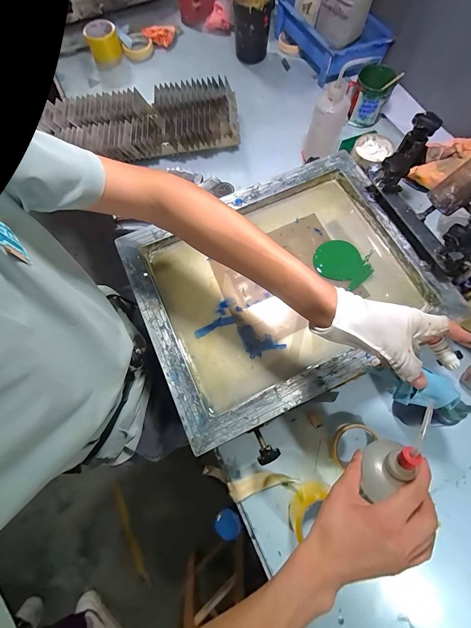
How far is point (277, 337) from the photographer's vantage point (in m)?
0.466

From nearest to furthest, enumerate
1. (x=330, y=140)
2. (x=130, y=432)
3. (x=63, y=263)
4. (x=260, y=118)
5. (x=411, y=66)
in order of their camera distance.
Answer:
1. (x=63, y=263)
2. (x=130, y=432)
3. (x=330, y=140)
4. (x=260, y=118)
5. (x=411, y=66)

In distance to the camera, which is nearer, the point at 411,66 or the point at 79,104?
the point at 79,104

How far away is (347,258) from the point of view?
0.513 meters

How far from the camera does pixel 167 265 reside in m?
0.521

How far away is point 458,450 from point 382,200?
0.475 meters

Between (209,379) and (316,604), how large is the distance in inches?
11.18

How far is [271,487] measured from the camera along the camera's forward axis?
476 millimetres

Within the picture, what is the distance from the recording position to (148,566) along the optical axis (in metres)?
1.063

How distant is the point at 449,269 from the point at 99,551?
5.042ft

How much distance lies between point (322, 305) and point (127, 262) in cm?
35.6

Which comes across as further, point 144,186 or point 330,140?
point 330,140

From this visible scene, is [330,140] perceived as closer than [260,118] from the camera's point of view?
Yes

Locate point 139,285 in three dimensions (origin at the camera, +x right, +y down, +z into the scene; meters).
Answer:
(-0.168, -0.049, 0.476)

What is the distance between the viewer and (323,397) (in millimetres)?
474

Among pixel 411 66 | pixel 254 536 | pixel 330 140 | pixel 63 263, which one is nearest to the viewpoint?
pixel 63 263

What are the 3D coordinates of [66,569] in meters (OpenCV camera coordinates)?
(-0.658, 0.996, 1.056)

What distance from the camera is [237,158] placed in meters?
0.747

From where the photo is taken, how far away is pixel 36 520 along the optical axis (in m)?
1.137

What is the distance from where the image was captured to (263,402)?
0.407 meters

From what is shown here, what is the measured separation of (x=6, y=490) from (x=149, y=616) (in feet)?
4.046

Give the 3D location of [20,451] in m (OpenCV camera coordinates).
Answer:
(-0.191, 0.123, 0.241)

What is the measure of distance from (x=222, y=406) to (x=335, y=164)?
521 millimetres
